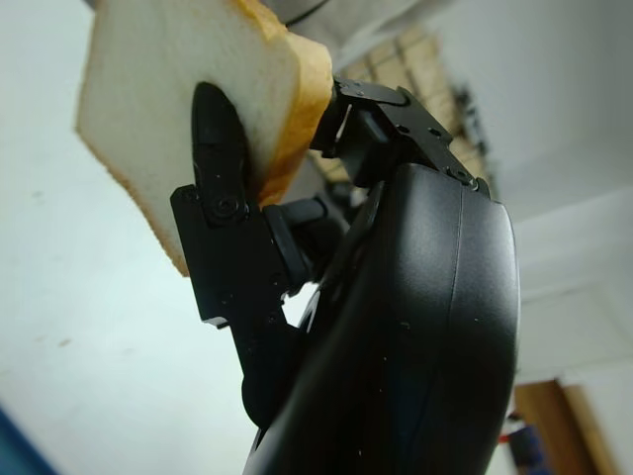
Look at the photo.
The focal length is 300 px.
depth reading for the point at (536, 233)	289.0 centimetres.
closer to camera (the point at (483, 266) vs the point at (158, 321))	The point at (483, 266).
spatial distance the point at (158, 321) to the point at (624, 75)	351.3 centimetres.
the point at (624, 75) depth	220.2 centimetres.
